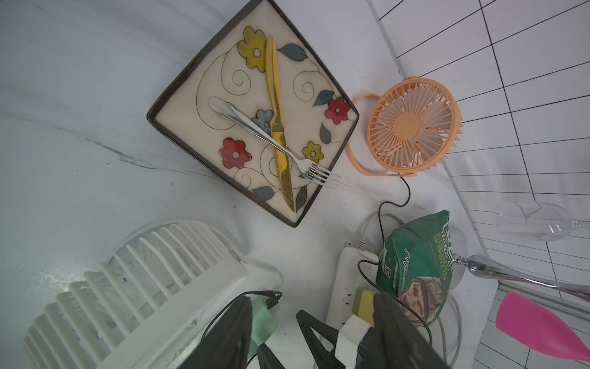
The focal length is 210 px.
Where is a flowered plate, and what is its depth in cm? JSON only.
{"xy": [178, 112], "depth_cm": 22.0}
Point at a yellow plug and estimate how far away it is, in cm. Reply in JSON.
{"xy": [363, 300], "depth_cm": 32.0}
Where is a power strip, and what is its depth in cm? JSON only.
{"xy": [346, 278], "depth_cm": 33.7}
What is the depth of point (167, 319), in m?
0.122
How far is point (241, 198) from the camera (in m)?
0.272
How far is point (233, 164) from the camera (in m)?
0.251
